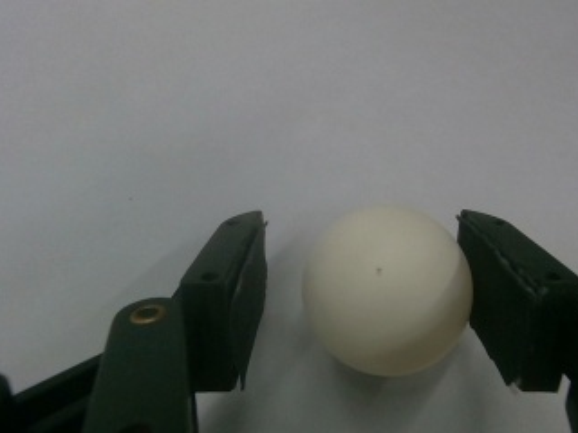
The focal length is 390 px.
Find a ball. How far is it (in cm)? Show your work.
Position in the image: (387, 291)
Edges: (388, 206), (388, 376)
Span in the image = 376 - 206 = 170 px
True span ≈ 3.8 cm
Distance = focal length * true span / span in the image = 390 * 3.8 / 170 = 8.7 cm
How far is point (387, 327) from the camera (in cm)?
8.1
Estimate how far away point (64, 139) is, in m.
0.135
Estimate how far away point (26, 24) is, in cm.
16.7
